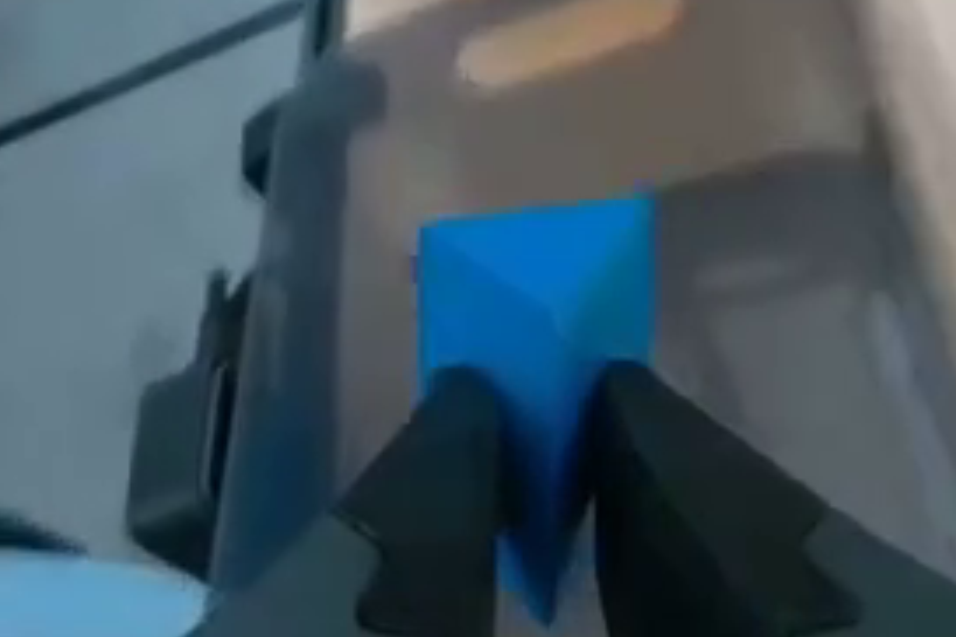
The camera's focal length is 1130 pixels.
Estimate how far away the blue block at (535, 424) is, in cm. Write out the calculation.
Actual size ~ 3.7 cm
Edge pixels: (535, 208), (535, 617)
Size in pixels = 617 - 208 = 409 px
Distance from the camera = focal length * actual size / size in pixels = 1130 * 3.7 / 409 = 10.2 cm
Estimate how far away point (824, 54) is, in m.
0.267
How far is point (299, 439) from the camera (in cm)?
26.0
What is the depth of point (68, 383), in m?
1.718
